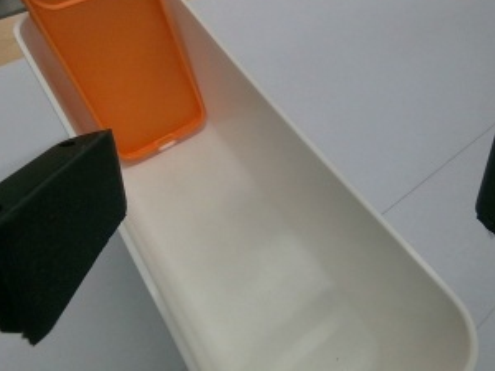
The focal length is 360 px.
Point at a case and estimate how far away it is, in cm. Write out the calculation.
Location: (121, 75)
Opposite edges: (66, 74), (171, 18)
Size in pixels = √((171 - 66)² + (74 - 18)²) = 119 px
Real size ≈ 7.6 cm
Distance from the camera = focal length · real size / size in pixels = 360 · 7.6 / 119 = 23.0 cm
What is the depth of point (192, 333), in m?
0.206
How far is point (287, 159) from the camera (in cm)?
20.0
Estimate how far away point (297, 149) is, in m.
0.184
